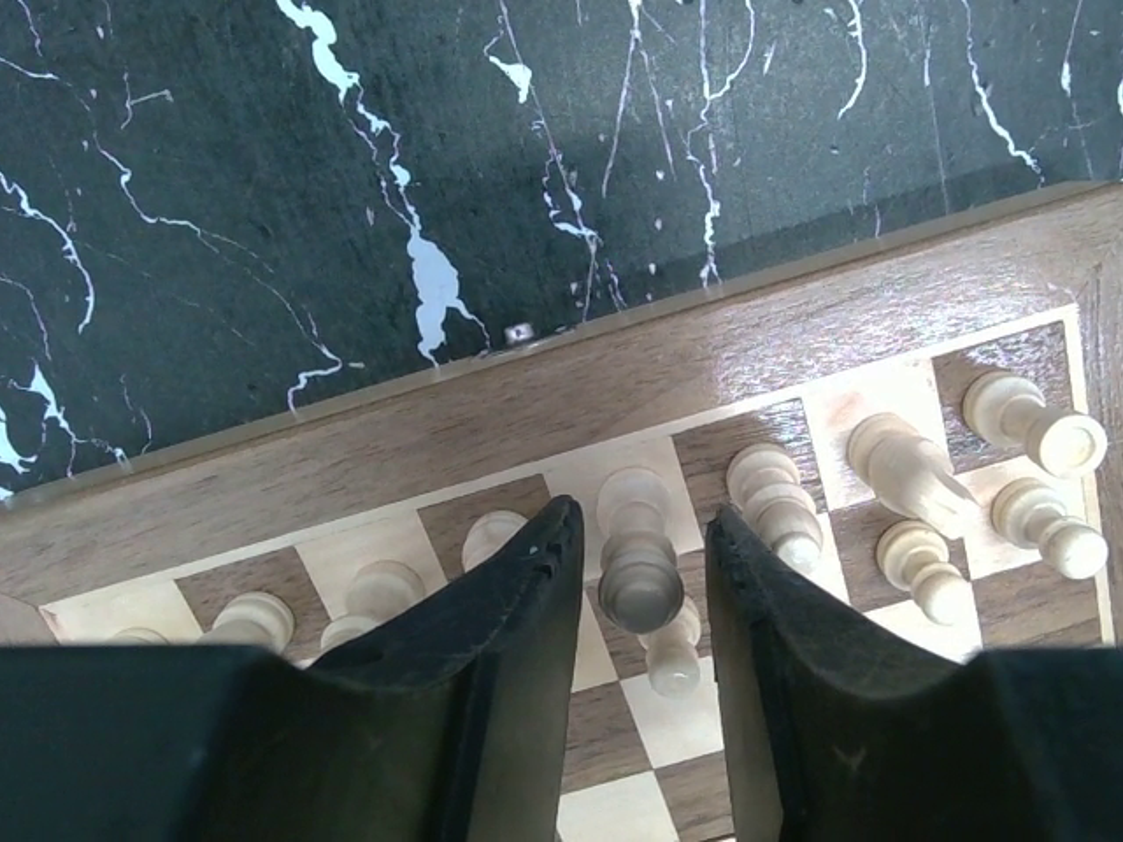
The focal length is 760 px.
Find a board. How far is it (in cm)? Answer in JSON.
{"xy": [1009, 288], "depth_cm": 16.6}
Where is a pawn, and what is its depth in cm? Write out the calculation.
Location: (1036, 521)
Opposite edges: (1004, 488), (1092, 576)
Apparent size = √((1092 - 1004)² + (576 - 488)²) = 124 px
True size ≈ 2.8 cm
Depth = focal length · true size / apparent size = 760 · 2.8 / 124 = 17.2 cm
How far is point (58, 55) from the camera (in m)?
0.164
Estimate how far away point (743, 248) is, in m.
0.184
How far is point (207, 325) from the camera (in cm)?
18.4
